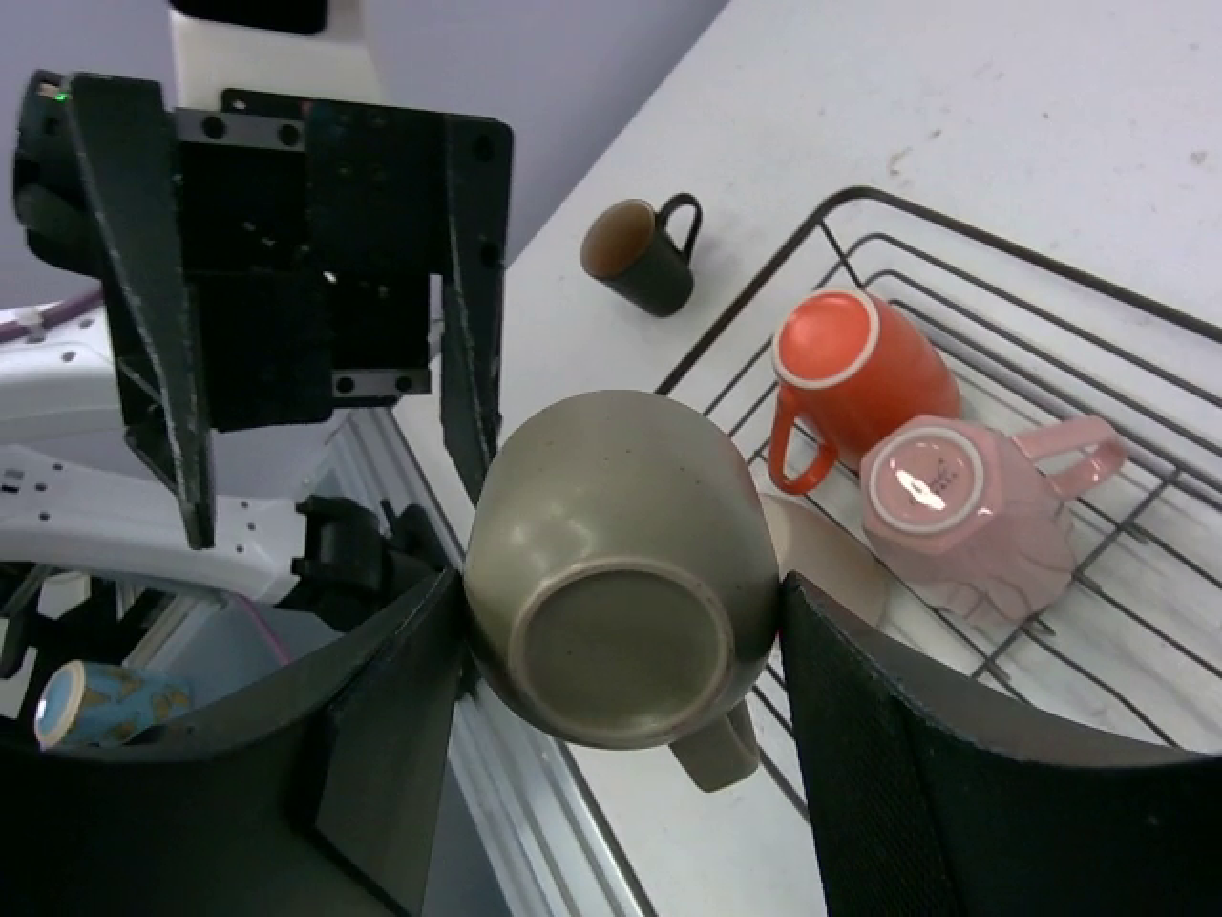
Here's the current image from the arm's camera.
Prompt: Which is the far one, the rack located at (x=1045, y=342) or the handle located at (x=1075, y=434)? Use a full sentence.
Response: Out of the rack located at (x=1045, y=342) and the handle located at (x=1075, y=434), the one further from the camera is the rack.

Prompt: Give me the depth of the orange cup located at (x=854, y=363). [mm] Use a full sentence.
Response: In this image, the depth of the orange cup located at (x=854, y=363) is roughly 362 mm.

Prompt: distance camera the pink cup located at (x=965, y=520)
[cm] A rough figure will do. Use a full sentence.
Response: In this image, the depth of the pink cup located at (x=965, y=520) is roughly 30 cm.

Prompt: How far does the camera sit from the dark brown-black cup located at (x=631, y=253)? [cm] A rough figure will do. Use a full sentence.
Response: The camera sees the dark brown-black cup located at (x=631, y=253) at a depth of 58 cm.

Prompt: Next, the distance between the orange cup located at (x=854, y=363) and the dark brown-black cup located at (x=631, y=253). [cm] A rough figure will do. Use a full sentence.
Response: As the crow flies, the orange cup located at (x=854, y=363) to the dark brown-black cup located at (x=631, y=253) is 27 cm.

